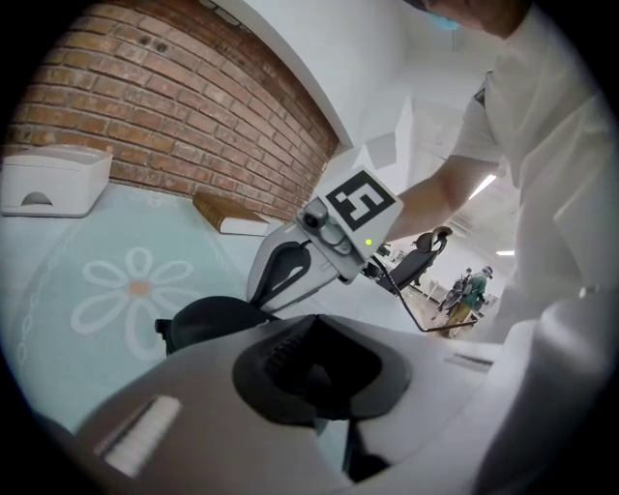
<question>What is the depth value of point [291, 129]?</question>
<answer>604mm</answer>
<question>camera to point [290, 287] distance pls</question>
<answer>140mm</answer>
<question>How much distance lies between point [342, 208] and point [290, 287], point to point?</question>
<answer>92mm</answer>
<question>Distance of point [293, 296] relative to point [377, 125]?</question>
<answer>1132mm</answer>
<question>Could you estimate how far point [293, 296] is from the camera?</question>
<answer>137mm</answer>
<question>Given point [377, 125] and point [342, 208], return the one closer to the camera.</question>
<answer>Point [342, 208]</answer>
